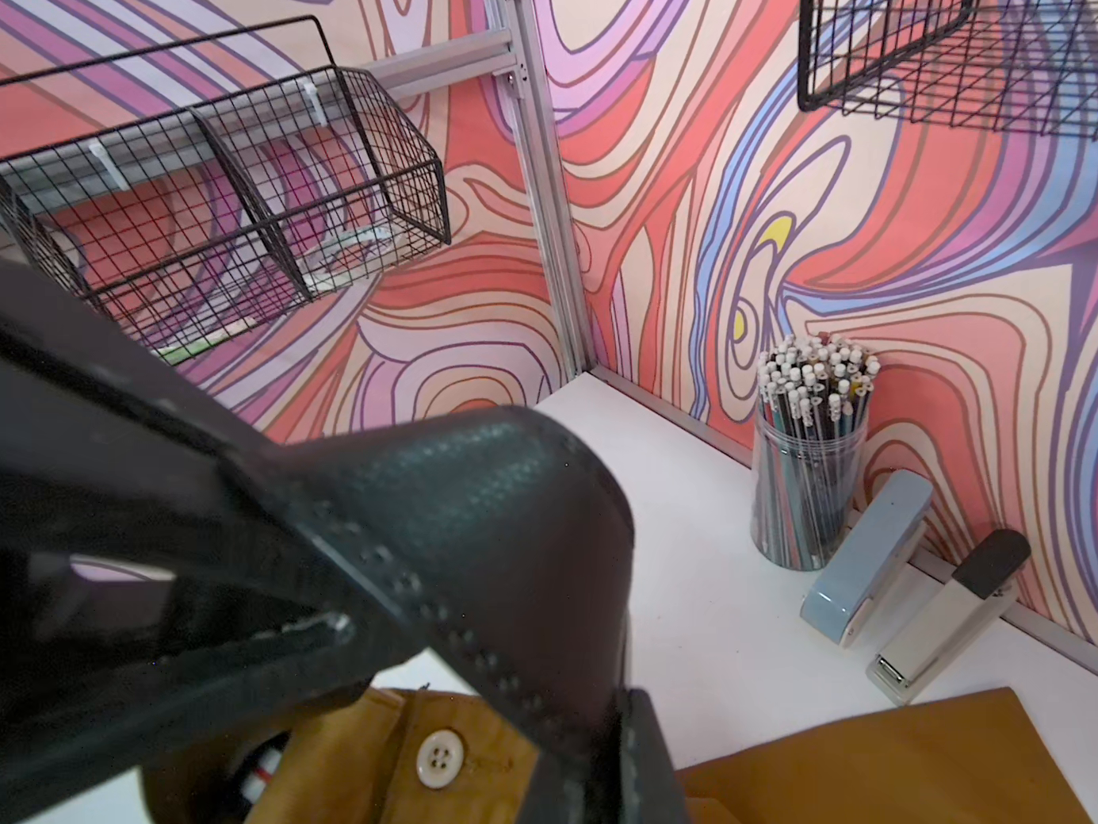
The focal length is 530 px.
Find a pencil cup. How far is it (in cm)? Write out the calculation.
Position in the image: (801, 468)
Edge pixels: (754, 487), (850, 497)
Apparent size = √((850 - 754)² + (497 - 487)²) = 97 px
Actual size ≈ 7.8 cm
Distance = focal length · actual size / apparent size = 530 · 7.8 / 97 = 42.6 cm
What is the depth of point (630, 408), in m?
0.69
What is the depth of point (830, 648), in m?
0.43
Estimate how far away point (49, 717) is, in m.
0.07
